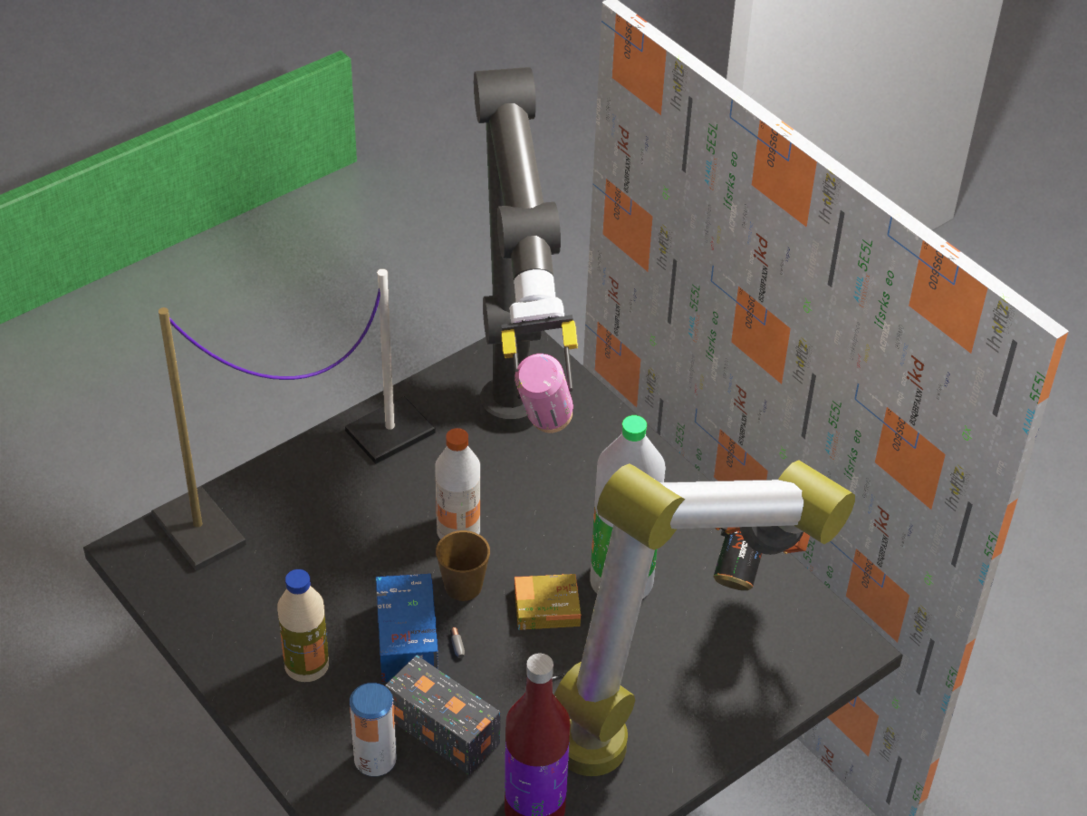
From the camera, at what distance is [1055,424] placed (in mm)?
3741

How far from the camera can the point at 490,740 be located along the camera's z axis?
2464 mm

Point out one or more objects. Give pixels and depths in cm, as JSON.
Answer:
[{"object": "can", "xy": [373, 729], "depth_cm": 237.9}, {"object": "bottle", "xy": [303, 628], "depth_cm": 247.4}]

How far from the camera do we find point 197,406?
372.2 centimetres

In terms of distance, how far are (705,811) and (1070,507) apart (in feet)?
3.180

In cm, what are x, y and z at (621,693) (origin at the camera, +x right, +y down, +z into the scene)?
(9.6, 35.0, 239.4)

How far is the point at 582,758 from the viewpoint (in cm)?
244.2

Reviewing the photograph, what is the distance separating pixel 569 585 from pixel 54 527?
4.129ft

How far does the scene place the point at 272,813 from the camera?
310.8 centimetres

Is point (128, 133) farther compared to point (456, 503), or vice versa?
point (128, 133)

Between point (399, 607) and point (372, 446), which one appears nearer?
point (399, 607)

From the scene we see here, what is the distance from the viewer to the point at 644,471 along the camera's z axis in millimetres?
2484

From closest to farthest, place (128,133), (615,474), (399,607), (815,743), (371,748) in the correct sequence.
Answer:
(615,474)
(371,748)
(399,607)
(815,743)
(128,133)

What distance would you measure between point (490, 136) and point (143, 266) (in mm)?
1575

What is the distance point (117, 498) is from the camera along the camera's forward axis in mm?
3558

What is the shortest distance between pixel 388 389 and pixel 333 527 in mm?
213

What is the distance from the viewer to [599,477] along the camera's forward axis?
2.514m

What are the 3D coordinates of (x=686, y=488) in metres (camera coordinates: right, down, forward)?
(0.163, 0.092, 2.228)
